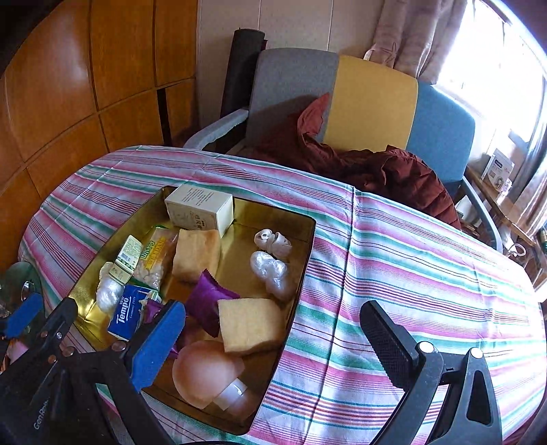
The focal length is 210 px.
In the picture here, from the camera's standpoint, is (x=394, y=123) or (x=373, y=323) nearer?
(x=373, y=323)

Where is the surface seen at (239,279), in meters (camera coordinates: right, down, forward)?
(-0.044, 0.054, 0.277)

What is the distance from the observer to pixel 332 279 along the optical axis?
28.1 cm

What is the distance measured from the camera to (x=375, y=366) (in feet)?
0.65

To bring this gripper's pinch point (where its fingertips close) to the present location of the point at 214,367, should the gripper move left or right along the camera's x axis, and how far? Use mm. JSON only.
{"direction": "left", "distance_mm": 54}

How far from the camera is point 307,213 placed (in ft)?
1.21

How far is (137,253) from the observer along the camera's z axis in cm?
25.5

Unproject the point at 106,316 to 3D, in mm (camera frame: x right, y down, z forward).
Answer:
(-229, 106, 209)

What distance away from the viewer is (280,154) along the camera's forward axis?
705 mm

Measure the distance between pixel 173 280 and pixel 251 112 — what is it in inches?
35.73

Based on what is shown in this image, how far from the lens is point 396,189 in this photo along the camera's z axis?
21.91 inches

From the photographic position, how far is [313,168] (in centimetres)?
65.5

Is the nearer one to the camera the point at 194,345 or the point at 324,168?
the point at 194,345

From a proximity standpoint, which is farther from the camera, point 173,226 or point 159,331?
point 173,226

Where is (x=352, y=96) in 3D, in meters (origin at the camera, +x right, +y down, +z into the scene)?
(0.345, -0.613, 0.699)

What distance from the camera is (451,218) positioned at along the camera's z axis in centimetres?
48.2

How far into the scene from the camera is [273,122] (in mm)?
876

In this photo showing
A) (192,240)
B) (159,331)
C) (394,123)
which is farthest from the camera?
(394,123)

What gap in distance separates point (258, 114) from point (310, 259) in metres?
0.85

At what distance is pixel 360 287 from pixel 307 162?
0.49 metres

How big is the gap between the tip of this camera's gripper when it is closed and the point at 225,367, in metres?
0.10

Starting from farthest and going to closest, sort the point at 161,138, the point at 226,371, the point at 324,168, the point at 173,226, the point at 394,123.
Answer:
the point at 161,138, the point at 394,123, the point at 324,168, the point at 173,226, the point at 226,371

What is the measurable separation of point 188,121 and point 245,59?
557 millimetres

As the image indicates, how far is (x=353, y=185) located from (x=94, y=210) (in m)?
0.73

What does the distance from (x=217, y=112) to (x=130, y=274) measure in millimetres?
1294

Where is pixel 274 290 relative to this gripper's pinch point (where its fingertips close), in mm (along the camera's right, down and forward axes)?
(1, 21, 102)

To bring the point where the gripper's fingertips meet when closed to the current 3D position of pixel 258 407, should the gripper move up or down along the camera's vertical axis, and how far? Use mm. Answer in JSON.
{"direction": "down", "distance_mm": 102}
